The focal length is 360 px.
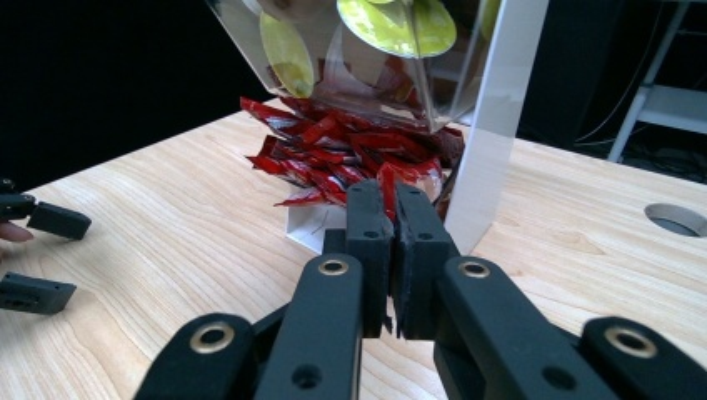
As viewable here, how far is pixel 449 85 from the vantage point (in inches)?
7.07

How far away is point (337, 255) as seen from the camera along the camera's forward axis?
3.00 inches

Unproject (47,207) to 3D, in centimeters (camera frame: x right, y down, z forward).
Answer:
(-25.7, 0.7, 30.3)

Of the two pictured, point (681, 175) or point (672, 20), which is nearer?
point (672, 20)

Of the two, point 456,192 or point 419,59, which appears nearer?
point 419,59

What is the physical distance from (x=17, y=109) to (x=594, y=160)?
998mm

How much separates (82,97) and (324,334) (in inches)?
38.17

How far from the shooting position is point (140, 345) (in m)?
0.23

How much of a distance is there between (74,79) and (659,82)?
1.99m

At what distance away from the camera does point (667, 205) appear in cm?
34.2

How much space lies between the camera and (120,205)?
0.37 metres

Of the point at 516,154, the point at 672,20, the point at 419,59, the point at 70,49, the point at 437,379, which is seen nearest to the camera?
the point at 419,59

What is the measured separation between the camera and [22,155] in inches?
29.20

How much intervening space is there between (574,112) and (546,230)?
1.32 meters

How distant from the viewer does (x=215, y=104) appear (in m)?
1.03

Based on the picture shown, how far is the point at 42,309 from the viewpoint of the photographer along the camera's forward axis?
0.24m

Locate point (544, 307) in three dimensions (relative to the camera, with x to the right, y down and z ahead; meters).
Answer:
(0.132, 0.075, 0.249)

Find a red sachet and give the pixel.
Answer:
(387, 185)
